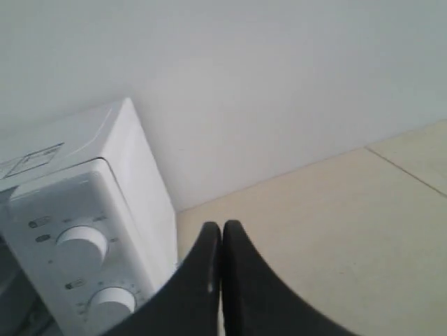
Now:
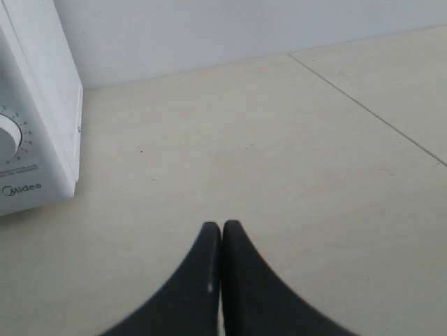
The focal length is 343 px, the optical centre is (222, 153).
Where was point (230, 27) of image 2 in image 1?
[302, 135]
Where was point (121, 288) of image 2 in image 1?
out of view
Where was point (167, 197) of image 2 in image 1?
out of view
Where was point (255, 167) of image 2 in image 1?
[358, 298]
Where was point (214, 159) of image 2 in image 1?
[311, 290]
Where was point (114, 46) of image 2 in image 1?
[199, 172]
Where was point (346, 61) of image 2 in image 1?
[432, 149]
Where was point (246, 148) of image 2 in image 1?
[343, 273]
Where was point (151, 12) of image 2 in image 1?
[228, 138]
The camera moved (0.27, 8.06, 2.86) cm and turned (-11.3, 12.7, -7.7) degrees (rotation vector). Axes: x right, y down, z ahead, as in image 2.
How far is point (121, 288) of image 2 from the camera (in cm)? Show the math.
Match in image 1: out of view, so can't triangulate
Depth ≈ 30.5 cm
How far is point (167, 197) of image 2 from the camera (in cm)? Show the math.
Match in image 1: out of view, so can't triangulate
Depth ≈ 39.6 cm
